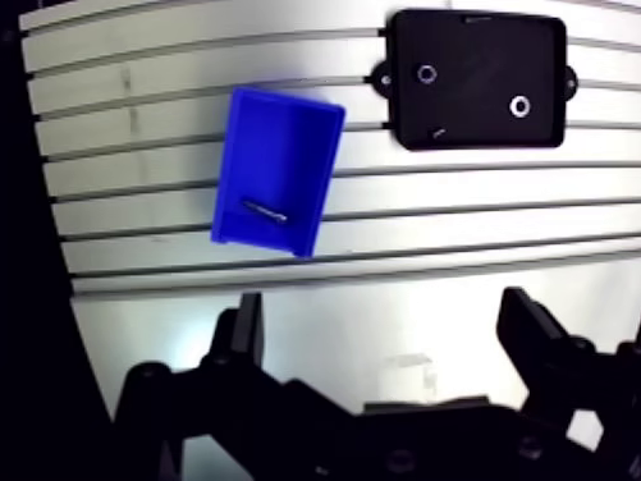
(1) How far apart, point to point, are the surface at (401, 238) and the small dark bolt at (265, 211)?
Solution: It's about 6.2 in.
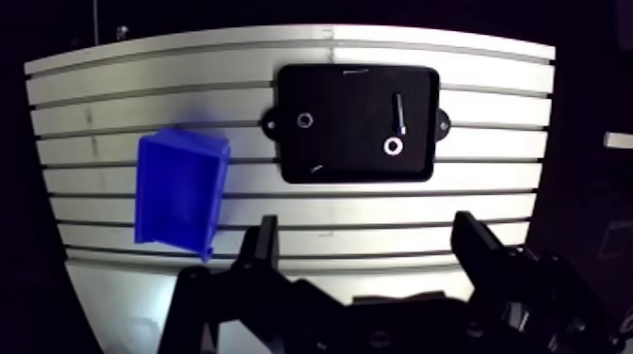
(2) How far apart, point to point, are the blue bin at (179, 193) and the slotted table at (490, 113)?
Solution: It's about 17.6 in.
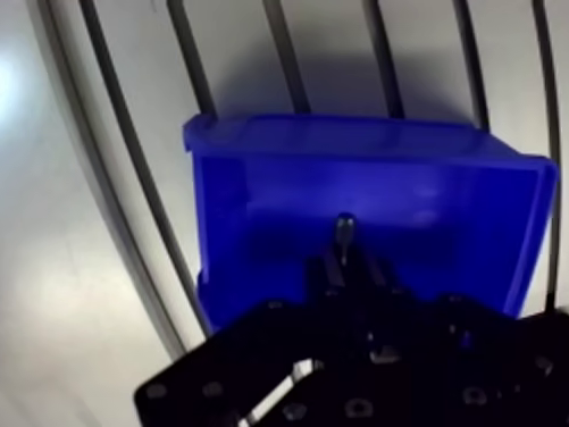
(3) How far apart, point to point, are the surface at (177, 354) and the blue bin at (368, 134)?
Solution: It's about 8.2 in.
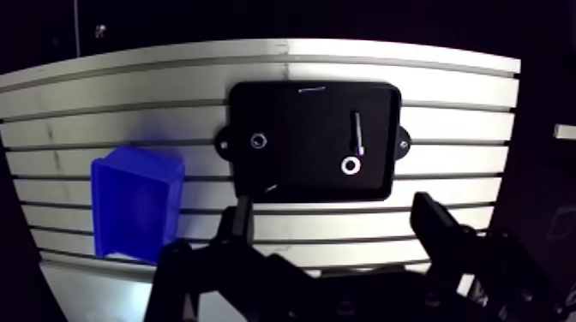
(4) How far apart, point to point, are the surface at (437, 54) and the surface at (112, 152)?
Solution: It's about 16.4 in.
